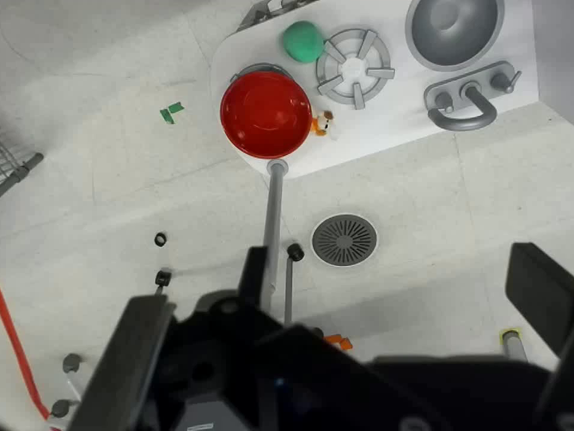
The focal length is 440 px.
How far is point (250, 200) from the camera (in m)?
1.456
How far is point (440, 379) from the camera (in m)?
0.085
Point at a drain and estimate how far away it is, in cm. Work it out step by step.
Position in the image: (345, 232)
Endpoints: (311, 240), (376, 240)
Size in pixels = 376 - 311 = 65 px
Real size ≈ 22.8 cm
Depth = focal length * real size / size in pixels = 440 * 22.8 / 65 = 154.3 cm
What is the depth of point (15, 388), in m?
2.032
